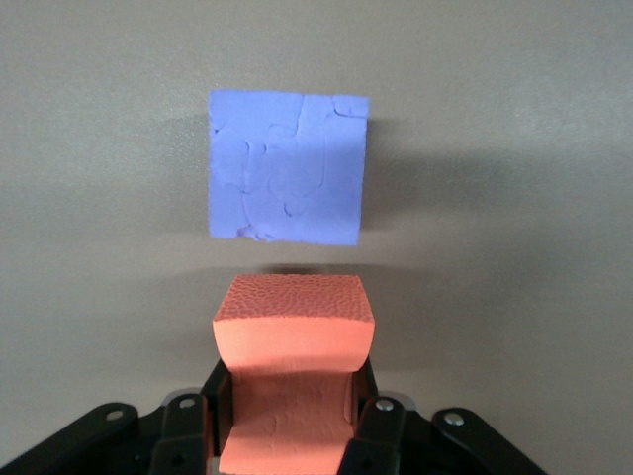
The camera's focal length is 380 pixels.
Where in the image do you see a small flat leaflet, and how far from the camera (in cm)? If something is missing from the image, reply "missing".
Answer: missing
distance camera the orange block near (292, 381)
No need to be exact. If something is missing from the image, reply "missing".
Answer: 14 cm
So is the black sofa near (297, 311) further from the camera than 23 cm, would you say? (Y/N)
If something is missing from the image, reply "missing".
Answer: missing
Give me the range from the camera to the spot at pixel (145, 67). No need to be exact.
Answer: 20 cm
